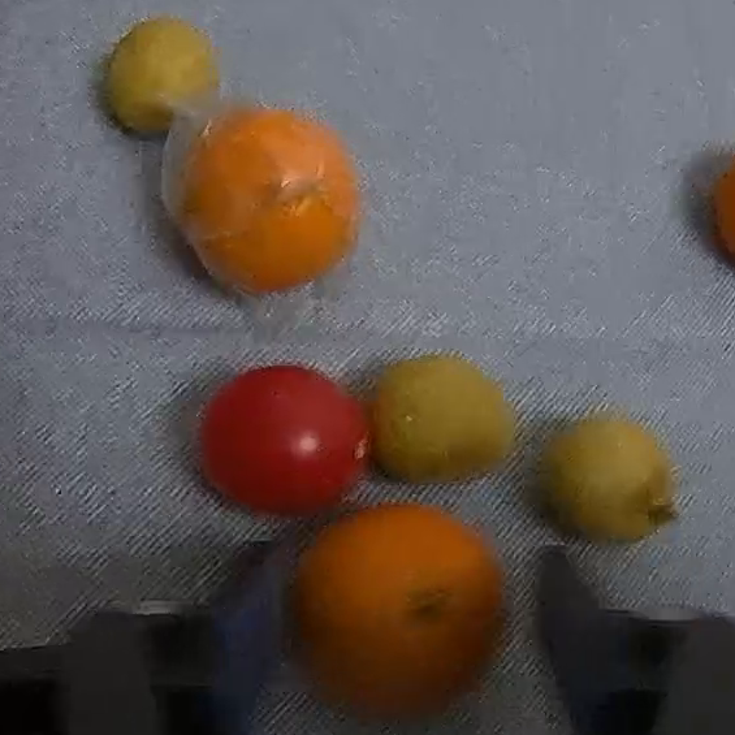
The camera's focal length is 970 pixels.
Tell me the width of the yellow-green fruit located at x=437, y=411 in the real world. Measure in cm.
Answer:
2.9 centimeters
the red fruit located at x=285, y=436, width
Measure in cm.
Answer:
3.1 centimeters
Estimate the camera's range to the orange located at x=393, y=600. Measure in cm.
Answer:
14.3 centimeters
